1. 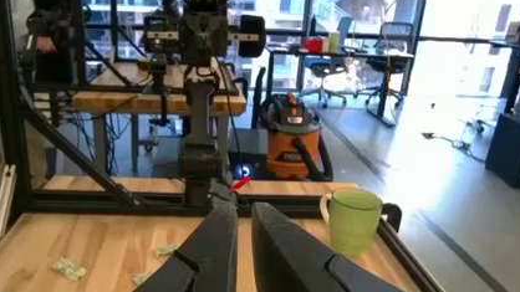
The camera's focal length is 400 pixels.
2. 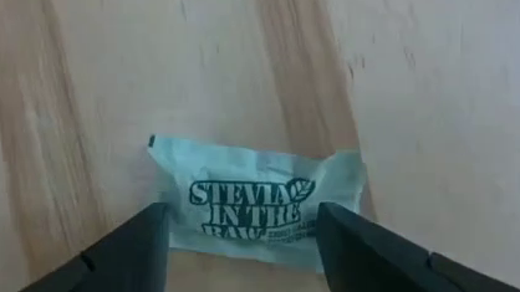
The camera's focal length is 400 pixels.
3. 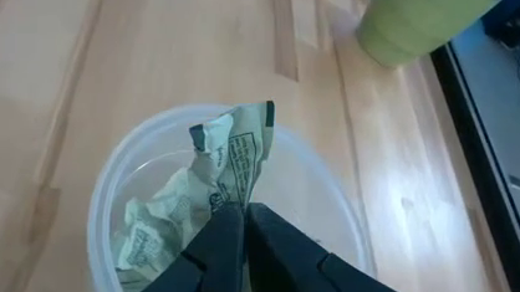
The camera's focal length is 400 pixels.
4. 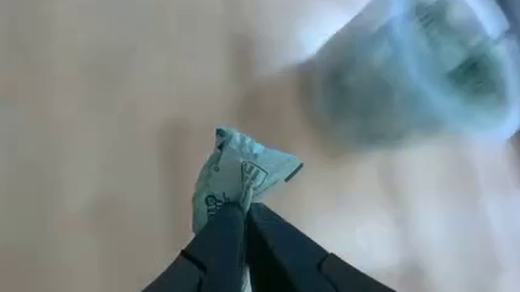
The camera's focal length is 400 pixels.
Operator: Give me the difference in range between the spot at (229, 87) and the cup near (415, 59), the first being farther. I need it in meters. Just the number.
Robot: 0.04
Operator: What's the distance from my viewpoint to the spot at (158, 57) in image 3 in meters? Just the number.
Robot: 0.28
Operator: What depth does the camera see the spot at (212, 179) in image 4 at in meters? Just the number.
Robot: 0.11
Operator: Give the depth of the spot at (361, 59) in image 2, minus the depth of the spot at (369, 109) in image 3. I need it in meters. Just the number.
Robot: -0.25
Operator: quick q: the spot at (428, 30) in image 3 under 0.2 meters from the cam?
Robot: no
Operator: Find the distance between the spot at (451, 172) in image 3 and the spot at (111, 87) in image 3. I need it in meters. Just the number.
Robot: 0.30
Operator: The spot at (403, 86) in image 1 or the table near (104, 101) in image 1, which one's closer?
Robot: table near (104, 101) in image 1
